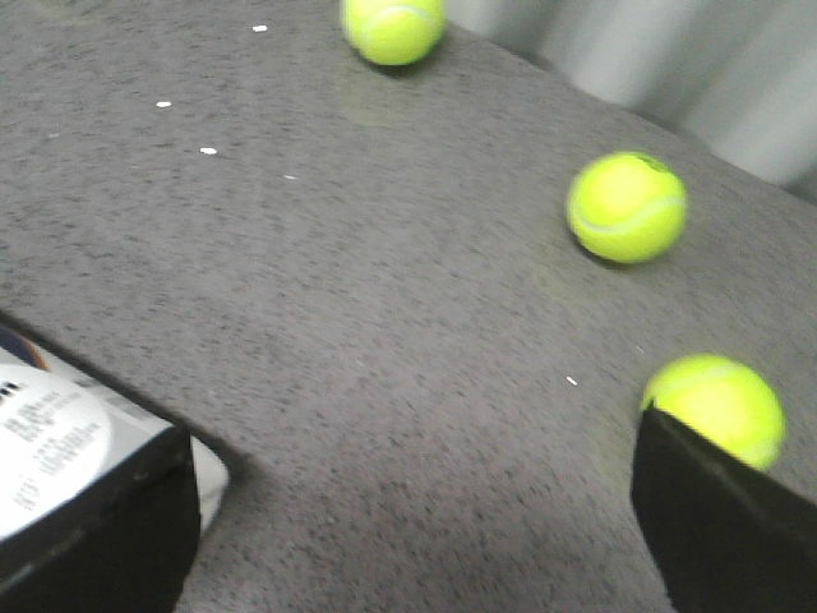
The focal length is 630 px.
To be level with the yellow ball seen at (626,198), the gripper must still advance 27 cm.
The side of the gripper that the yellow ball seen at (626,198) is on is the right.
